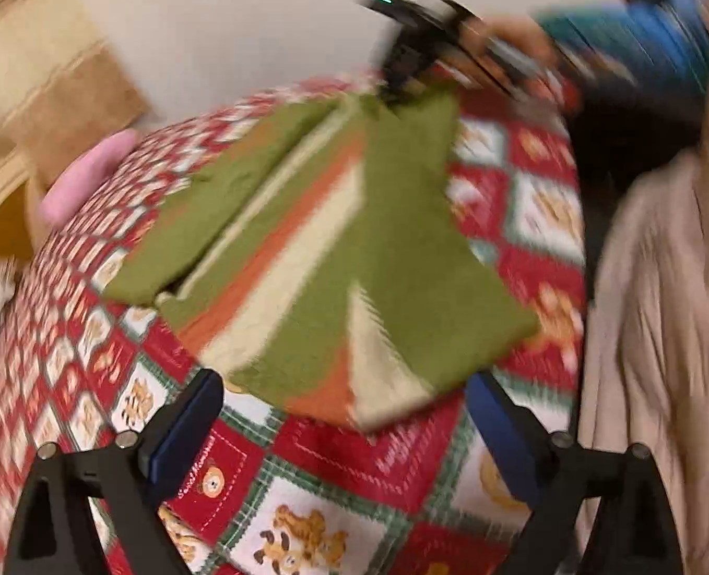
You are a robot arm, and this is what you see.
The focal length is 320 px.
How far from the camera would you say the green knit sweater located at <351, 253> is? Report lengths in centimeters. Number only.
22.5
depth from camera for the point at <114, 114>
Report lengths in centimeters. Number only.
125.5
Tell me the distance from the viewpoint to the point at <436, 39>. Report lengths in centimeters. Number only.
25.1
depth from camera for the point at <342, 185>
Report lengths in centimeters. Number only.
27.9
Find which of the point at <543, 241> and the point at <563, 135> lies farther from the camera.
point at <563, 135>
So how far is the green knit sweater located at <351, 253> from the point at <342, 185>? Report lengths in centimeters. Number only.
8.7
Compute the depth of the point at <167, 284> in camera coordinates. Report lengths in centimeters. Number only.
28.0
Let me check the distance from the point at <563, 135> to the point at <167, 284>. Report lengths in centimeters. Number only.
45.1
